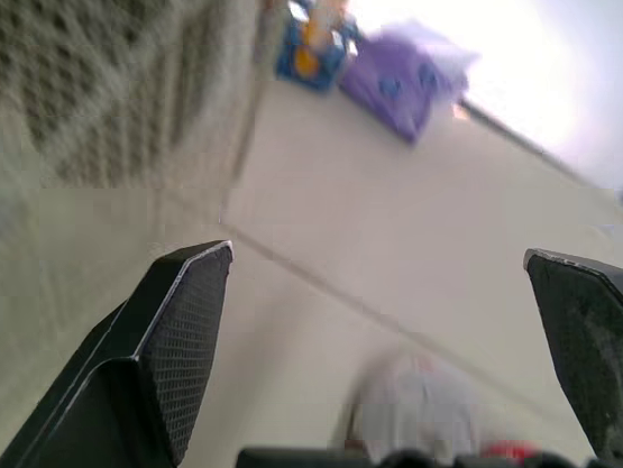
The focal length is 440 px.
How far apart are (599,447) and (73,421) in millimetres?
79

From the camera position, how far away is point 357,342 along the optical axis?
311 mm

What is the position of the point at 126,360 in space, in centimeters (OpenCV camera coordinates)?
(-2.5, 1.7, 5.9)

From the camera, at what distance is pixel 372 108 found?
0.512 m

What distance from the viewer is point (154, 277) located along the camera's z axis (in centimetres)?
7.4

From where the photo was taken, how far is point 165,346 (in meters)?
0.067

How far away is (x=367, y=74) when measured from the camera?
1.619 feet

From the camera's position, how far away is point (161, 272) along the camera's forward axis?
7.5 cm

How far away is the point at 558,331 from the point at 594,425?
0.73 inches

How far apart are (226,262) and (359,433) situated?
0.199 meters

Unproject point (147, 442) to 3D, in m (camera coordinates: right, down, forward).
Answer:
(-0.025, 0.031, 0.065)

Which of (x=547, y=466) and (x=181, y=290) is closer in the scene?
(x=547, y=466)

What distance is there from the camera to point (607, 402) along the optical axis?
0.221 feet

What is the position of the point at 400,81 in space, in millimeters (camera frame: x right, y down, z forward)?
(98, -169, 484)

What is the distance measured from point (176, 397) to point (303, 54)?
47.0cm

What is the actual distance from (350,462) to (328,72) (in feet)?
1.600

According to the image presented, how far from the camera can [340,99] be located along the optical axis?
50.9 cm

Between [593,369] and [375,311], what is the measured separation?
0.874 ft

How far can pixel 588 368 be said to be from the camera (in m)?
0.073
